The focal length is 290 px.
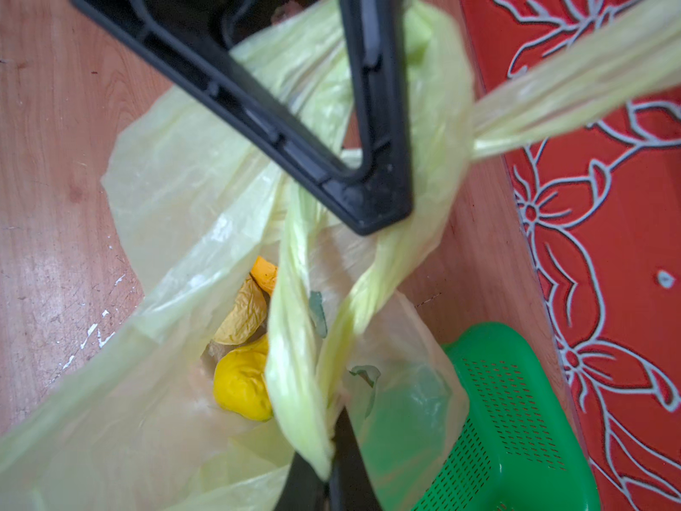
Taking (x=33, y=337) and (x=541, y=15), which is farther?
(x=541, y=15)

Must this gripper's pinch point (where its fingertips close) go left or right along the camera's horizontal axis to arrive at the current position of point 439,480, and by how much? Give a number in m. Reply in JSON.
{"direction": "right", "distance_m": 0.126}

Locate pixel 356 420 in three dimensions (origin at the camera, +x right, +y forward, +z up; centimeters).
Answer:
(0.8, 16.0, -8.5)

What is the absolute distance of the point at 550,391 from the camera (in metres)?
0.33

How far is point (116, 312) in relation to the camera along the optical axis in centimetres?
27.3

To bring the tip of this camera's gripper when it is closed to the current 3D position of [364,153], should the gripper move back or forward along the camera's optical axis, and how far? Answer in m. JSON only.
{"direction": "back", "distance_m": 0.034}

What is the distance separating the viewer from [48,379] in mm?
248

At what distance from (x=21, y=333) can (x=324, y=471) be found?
33.7 centimetres

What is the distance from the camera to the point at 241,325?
27.0 cm

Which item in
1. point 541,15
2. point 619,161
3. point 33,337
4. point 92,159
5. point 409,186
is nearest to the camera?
point 409,186

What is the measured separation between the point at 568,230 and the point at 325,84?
53.9 centimetres

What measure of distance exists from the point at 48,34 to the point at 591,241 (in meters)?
0.73

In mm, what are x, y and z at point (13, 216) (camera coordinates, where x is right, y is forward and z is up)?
(-307, 253, 34)

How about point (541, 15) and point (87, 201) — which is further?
point (541, 15)

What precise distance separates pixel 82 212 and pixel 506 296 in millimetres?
558

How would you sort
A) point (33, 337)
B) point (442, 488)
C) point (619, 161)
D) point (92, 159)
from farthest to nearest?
point (619, 161) → point (442, 488) → point (92, 159) → point (33, 337)

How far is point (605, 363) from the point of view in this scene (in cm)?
46.7

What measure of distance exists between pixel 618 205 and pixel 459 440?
369mm

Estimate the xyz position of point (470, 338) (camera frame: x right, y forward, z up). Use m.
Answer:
(0.151, 0.343, -0.089)

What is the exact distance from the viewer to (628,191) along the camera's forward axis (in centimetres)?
40.0

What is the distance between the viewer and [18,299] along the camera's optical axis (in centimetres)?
24.7

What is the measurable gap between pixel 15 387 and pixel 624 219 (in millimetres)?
712

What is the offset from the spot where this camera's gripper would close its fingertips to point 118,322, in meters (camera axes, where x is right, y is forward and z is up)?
(-0.215, 0.176, -0.013)

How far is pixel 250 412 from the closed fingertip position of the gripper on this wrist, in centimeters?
20.6

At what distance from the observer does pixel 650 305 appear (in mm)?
410

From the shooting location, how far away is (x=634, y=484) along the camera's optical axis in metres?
0.47
